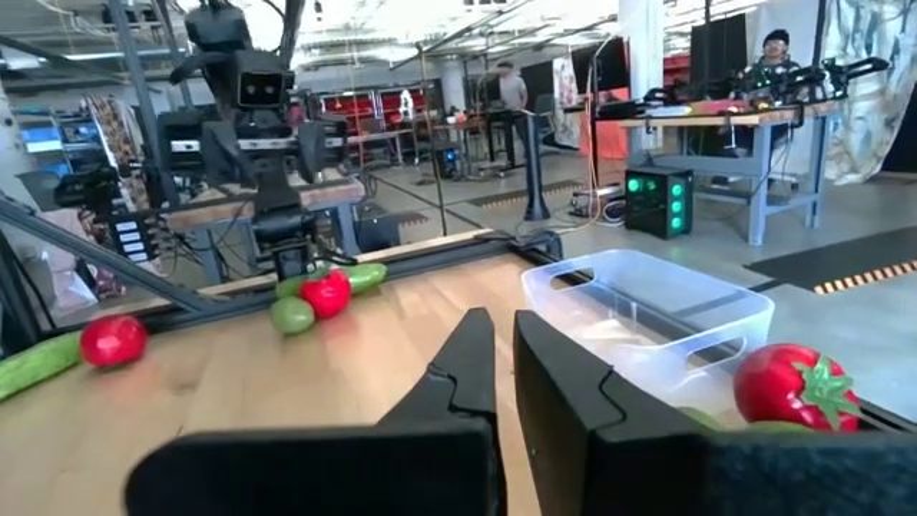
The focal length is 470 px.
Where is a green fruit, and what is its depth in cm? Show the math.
Position in the image: (291, 310)
Endpoints: (271, 316), (314, 316)
Span in the image = 314 − 271 = 43 px
Physical span ≈ 5.4 cm
Depth = focal length × physical span / span in the image = 470 × 5.4 / 43 = 59.0 cm
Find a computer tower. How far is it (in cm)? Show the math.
Position in the image: (656, 185)
Endpoints: (659, 168), (659, 237)
Span in the image = 237 − 168 = 69 px
Physical span ≈ 48.3 cm
Depth = focal length × physical span / span in the image = 470 × 48.3 / 69 = 329.0 cm
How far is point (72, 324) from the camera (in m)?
0.682
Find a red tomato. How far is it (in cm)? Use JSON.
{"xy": [791, 384], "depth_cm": 30.4}
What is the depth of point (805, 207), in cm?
349.6
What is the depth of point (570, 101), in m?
4.140
